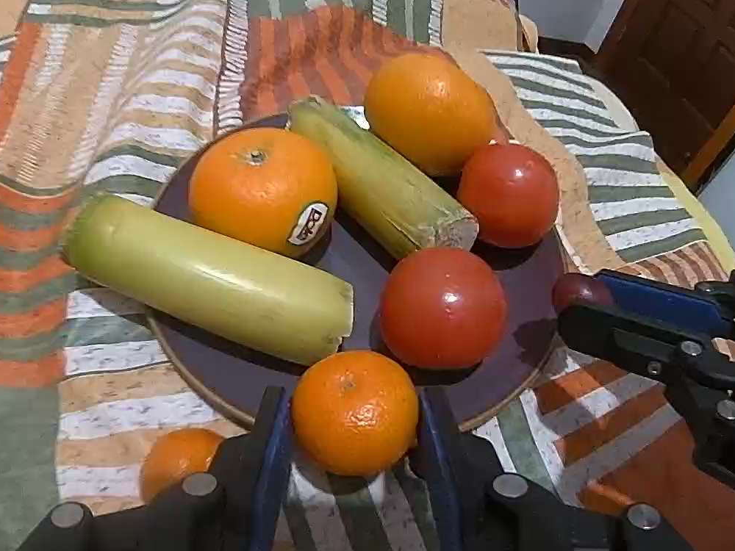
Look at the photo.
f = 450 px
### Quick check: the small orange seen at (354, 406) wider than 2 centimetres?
yep

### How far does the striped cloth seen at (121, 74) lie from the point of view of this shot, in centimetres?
26.5 centimetres

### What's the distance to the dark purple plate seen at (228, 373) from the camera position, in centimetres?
15.5 centimetres

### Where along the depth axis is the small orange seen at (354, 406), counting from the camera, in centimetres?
10.5 centimetres

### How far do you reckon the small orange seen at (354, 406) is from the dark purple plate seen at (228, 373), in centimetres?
6.7 centimetres

